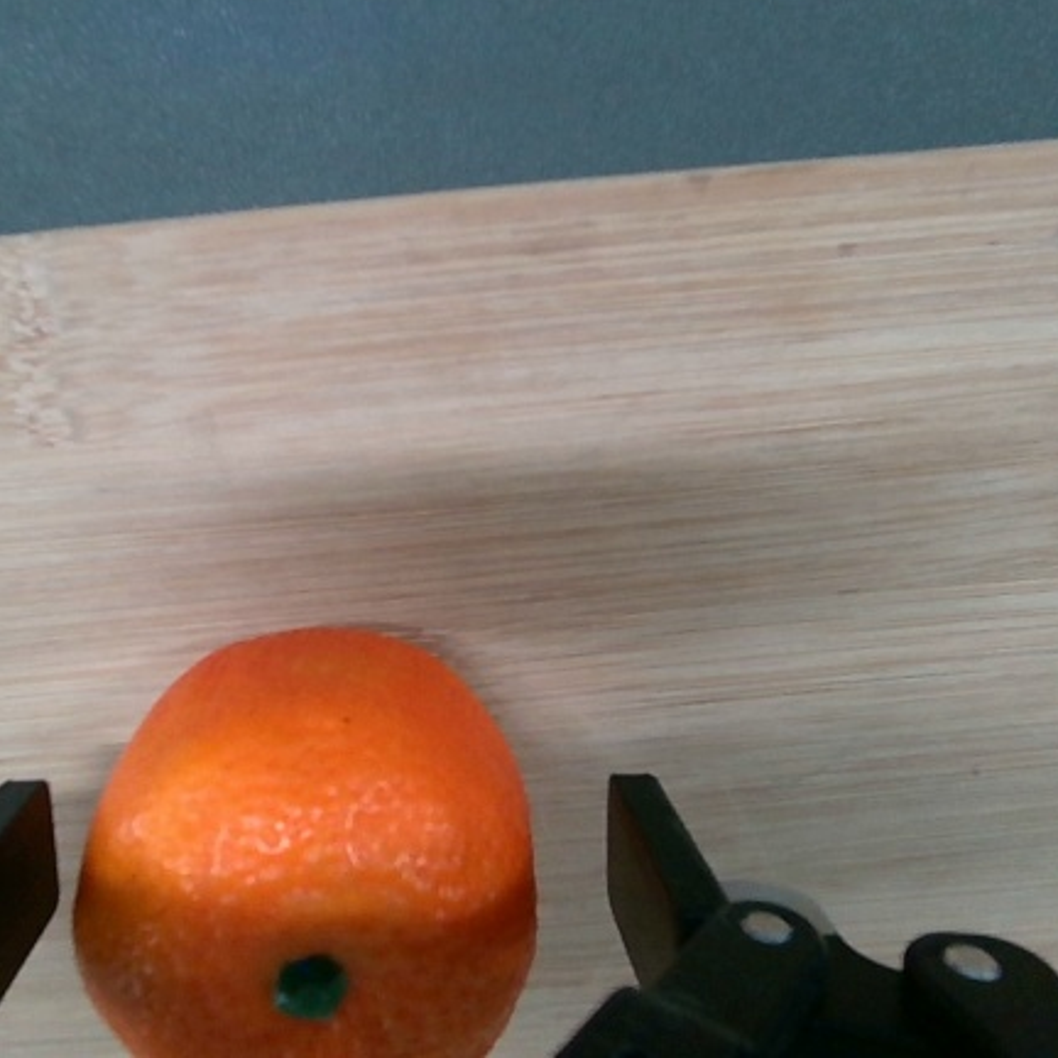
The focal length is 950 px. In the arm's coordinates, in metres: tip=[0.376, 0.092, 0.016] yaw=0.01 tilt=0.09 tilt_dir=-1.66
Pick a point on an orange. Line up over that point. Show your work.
Orange: at (309, 826)
Where the gripper would land: (334, 839)
Gap right in the image ≈ 0.000 m
Gap up in the image ≈ 0.025 m
Image right, in the arm's axes = (cos(yaw), sin(yaw)) = (cos(0.01), sin(0.01)) = (1.000, 0.010)
Image up, in the arm's axes = (-sin(yaw), cos(yaw)) = (-0.010, 1.000)
Move = gap right × image right + gap up × image up = 0.000 × (1.000, 0.010) + 0.025 × (-0.010, 1.000) = (0.000, 0.025) m
Target = tip + move = (0.376, 0.092) + (0.000, 0.025) = (0.376, 0.117) m
Distance to move = √(0.000² + 0.025²) = 0.025 m
Lined up before the move (within 0.02 m)? 0.025 ≥ 0.02, so no
